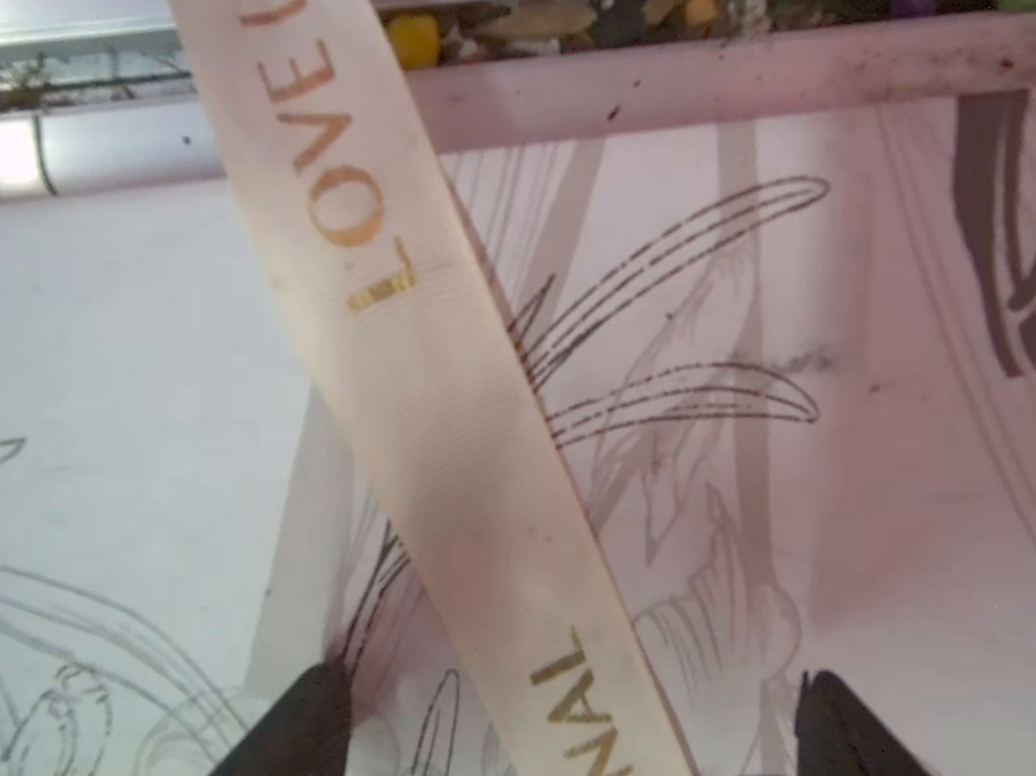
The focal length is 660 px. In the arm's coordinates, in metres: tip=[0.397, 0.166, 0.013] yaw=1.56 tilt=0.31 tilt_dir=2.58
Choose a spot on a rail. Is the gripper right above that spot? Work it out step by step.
Rail: at (786, 65)
Where the gripper would land: (556, 683)
Error right in the image ≈ 0.032 m
Error up in the image ≈ 0.084 m
Image right, in the arm's axes = (cos(yaw), sin(yaw)) = (cos(1.56), sin(1.56)) = (0.011, 1.000)
Image up, in the arm's axes = (-sin(yaw), cos(yaw)) = (-1.000, 0.011)
Move = error right × image right + error up × image up = 0.032 × (0.011, 1.000) + 0.084 × (-1.000, 0.011) = (-0.084, 0.033) m
Target = tip + move = (0.397, 0.166) + (-0.084, 0.033) = (0.313, 0.199) m
Length of the move = √((-0.084)² + 0.033²) = 0.090 m
Lined up (within 0.02 m)? 0.090 ≥ 0.02, so no
